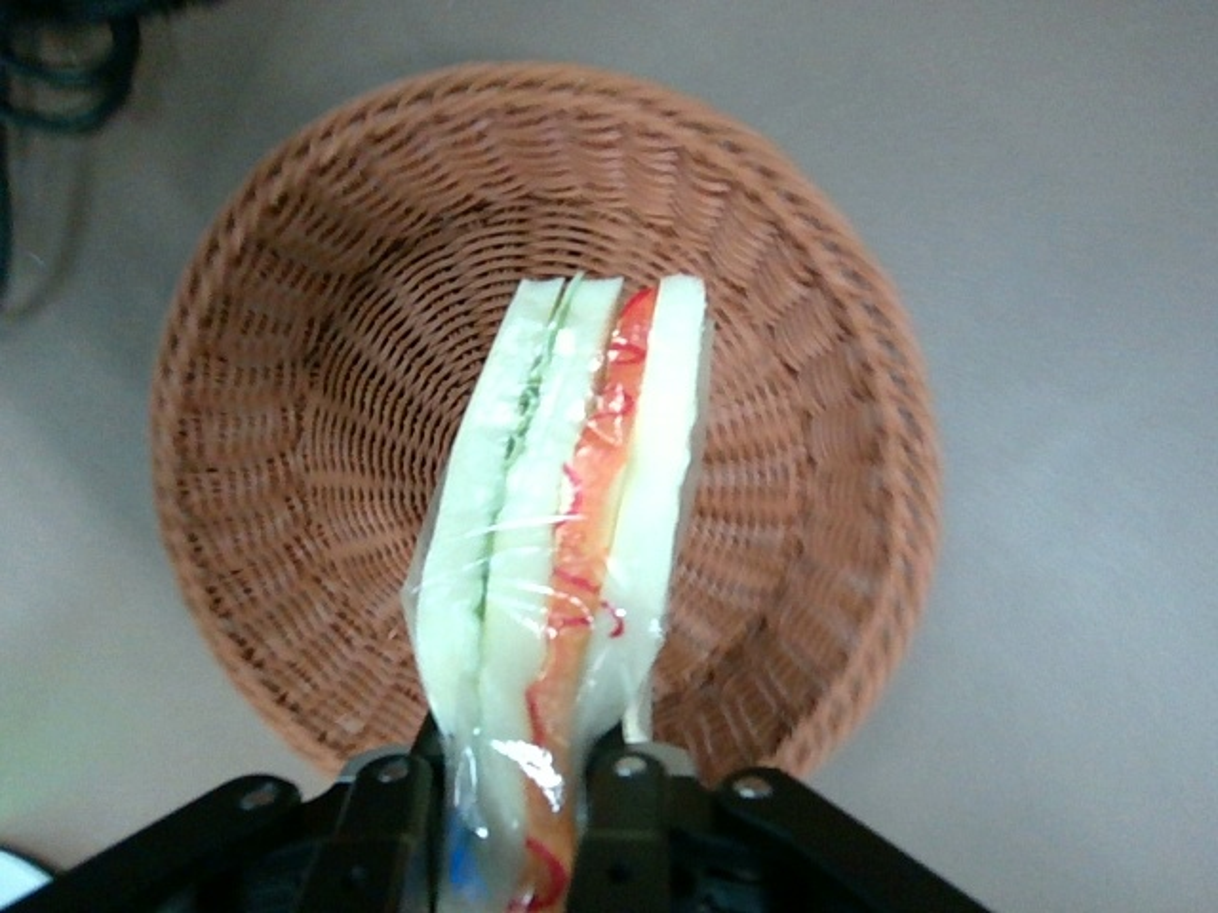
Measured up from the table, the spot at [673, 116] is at 2.1 inches.
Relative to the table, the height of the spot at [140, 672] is 0.0 inches.
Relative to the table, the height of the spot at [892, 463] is 2.4 inches.
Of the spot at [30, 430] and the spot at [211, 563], the spot at [211, 563] is higher.
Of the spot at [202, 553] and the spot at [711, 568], the spot at [711, 568] is lower.
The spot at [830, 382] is 1.2 inches above the table.
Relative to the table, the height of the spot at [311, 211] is 1.7 inches.
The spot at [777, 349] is 0.7 inches above the table.
